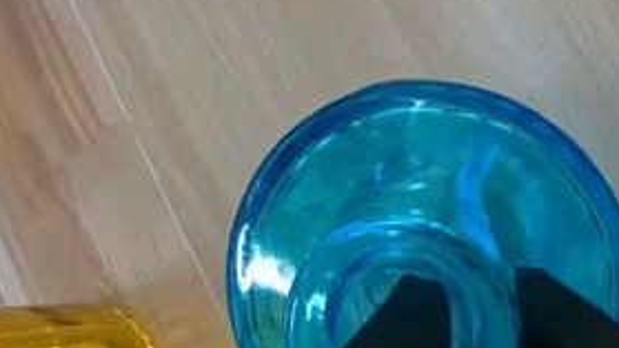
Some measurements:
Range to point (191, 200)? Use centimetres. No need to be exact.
23 centimetres
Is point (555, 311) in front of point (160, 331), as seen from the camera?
yep
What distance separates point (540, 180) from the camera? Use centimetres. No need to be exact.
11 centimetres
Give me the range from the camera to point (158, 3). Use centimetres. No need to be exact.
24 centimetres
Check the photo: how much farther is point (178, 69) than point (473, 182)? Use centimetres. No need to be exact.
13 centimetres
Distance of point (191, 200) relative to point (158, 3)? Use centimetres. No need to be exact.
7 centimetres
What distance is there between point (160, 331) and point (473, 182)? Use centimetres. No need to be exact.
19 centimetres
